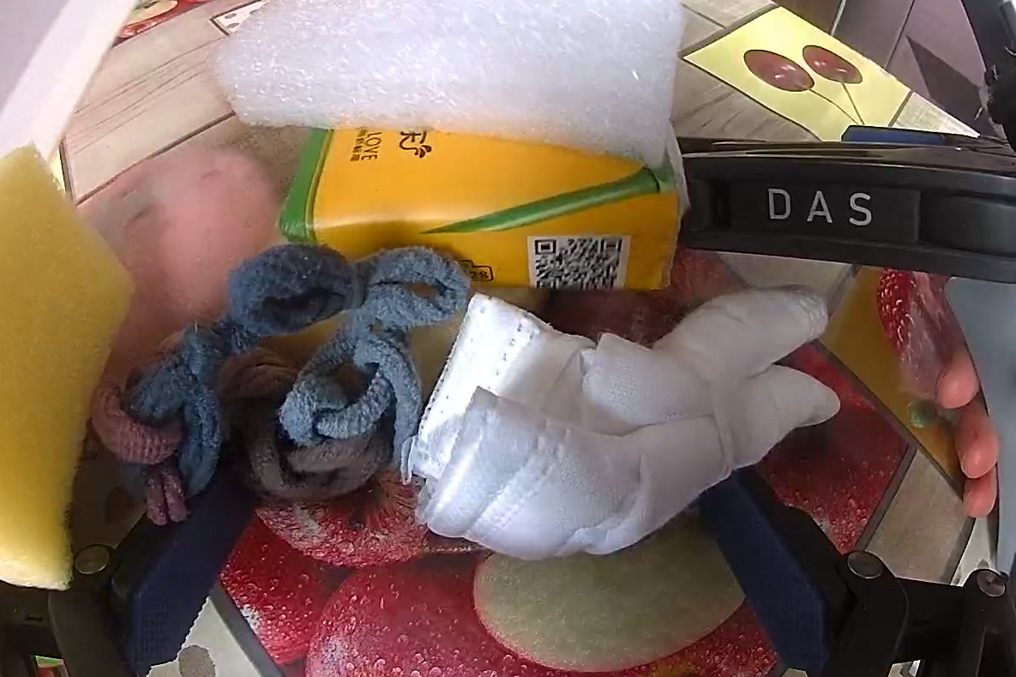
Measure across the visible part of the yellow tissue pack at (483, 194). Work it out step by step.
Physical size: about 2.7 cm
Opposite edges: (472, 276), (491, 137)
Size in the image = sqrt((491 - 472)^2 + (276 - 137)^2) = 140 px
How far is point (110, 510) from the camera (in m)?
0.101
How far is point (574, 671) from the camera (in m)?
0.086
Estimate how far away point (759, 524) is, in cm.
7.9
